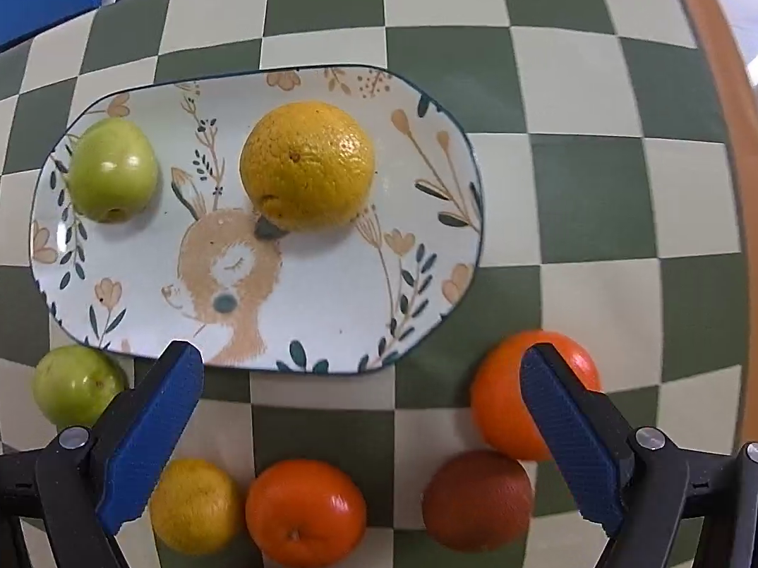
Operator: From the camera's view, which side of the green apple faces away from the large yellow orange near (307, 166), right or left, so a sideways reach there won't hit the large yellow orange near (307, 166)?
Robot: Left
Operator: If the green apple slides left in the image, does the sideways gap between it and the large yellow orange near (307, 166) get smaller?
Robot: No
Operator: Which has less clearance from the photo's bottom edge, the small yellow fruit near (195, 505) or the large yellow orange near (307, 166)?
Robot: The small yellow fruit
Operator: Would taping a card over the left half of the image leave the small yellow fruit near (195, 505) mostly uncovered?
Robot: No
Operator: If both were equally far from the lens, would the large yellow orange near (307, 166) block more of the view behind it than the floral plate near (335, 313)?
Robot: No
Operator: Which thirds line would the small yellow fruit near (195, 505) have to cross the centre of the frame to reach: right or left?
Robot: Right
